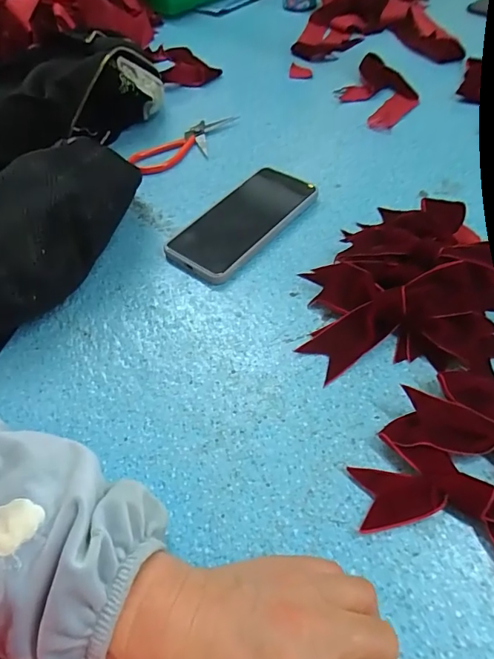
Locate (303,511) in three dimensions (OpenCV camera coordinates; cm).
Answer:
(3.6, 11.7, 29.2)

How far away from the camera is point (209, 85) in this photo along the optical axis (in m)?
0.66

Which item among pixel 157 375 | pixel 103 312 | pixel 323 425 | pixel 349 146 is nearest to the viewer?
pixel 323 425

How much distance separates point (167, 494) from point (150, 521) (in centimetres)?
5.1

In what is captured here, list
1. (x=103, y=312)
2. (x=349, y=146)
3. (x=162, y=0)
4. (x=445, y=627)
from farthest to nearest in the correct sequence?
1. (x=162, y=0)
2. (x=349, y=146)
3. (x=103, y=312)
4. (x=445, y=627)

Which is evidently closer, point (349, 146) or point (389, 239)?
point (389, 239)

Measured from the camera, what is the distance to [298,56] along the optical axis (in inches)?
27.04

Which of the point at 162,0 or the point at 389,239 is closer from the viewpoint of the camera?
the point at 389,239

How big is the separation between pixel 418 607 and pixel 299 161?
447 millimetres

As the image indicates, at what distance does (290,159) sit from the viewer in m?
0.53

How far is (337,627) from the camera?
20.4 centimetres

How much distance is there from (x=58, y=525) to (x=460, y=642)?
8.70 inches

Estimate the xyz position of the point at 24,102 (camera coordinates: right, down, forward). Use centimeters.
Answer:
(-24.4, -24.9, 49.7)

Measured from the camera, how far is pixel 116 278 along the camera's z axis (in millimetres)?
434

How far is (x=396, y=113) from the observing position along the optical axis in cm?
57.6

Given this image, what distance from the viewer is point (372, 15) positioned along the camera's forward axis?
75.4 cm

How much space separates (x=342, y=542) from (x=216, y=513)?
0.264 feet

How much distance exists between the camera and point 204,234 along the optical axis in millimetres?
446

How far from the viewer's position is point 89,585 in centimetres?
20.3

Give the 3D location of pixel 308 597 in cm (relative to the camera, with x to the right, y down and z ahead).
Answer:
(3.0, 12.7, 21.7)

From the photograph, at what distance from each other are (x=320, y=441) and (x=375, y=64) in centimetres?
56.1

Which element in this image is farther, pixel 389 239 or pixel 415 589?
pixel 389 239

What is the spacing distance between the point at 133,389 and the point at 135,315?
0.247 ft
